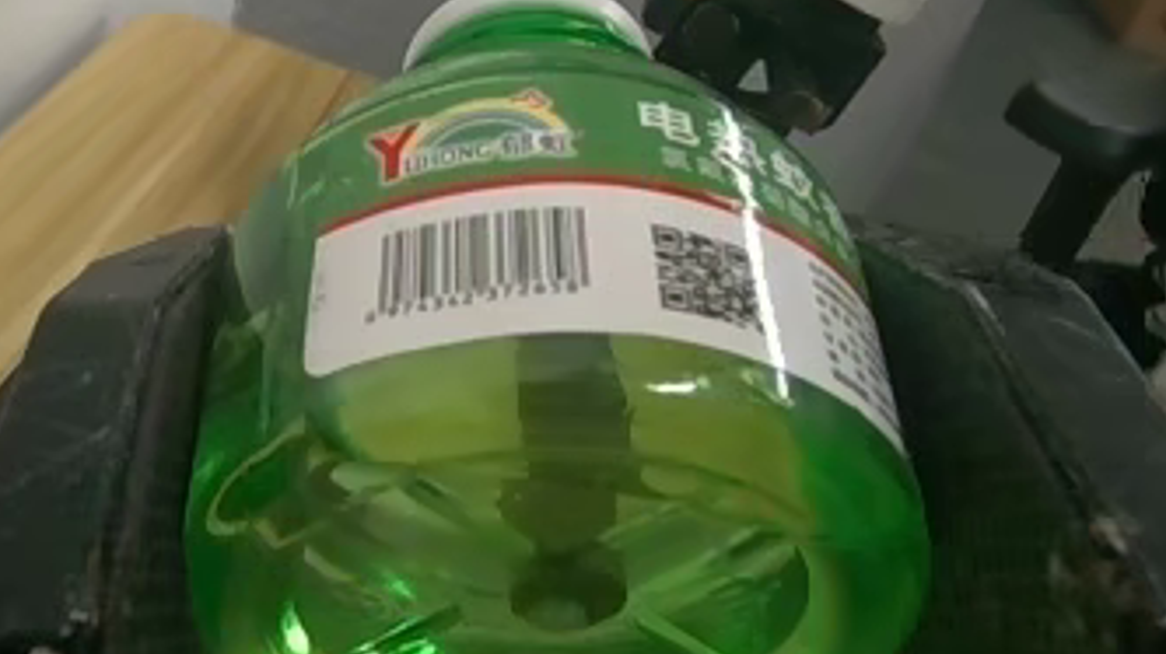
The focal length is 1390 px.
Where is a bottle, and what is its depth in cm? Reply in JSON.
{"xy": [551, 487], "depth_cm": 6.9}
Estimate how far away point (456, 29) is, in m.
0.106
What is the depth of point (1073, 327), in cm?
7.2
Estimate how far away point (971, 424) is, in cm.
7.2
